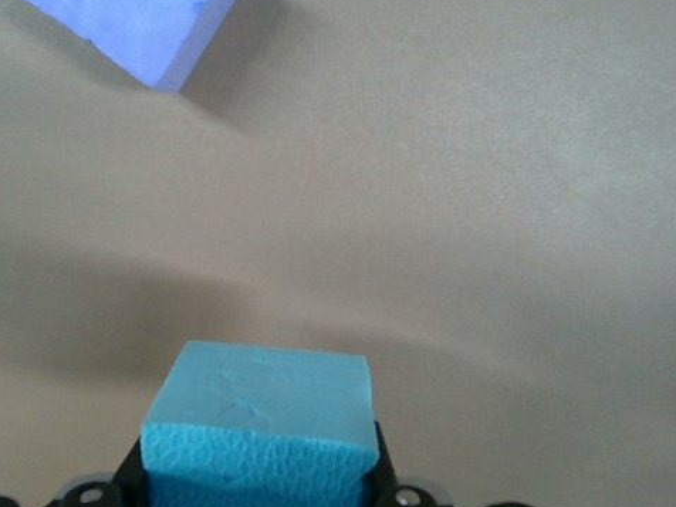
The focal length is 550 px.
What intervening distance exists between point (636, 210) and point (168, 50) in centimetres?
23.6

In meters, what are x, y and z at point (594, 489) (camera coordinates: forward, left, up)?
(0.328, -0.148, -0.137)

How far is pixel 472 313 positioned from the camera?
0.287 m

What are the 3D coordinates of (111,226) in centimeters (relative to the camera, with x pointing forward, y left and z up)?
(25.0, 10.6, 1.3)

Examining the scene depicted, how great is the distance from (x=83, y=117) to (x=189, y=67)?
0.181 ft

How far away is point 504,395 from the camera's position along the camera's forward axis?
0.992 ft

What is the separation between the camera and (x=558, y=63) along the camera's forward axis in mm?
260

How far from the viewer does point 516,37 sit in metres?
0.255

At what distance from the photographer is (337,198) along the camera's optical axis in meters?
0.262

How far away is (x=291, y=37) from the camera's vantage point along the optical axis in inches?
9.49

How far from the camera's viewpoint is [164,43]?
18.2cm

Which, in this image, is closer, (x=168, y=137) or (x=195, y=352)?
(x=195, y=352)

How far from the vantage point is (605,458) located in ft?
1.059

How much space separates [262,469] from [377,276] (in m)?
0.159

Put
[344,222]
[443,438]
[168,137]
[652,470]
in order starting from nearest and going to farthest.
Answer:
[168,137] < [344,222] < [443,438] < [652,470]

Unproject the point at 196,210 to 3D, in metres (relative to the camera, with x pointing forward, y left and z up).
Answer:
(0.254, 0.066, 0.020)

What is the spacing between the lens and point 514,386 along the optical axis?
0.302 m

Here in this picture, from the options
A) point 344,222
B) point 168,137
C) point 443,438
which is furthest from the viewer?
point 443,438

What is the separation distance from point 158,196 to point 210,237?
0.031 metres

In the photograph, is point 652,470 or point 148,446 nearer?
point 148,446

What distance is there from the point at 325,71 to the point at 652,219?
180 millimetres

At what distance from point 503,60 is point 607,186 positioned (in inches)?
3.25

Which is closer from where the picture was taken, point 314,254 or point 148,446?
point 148,446
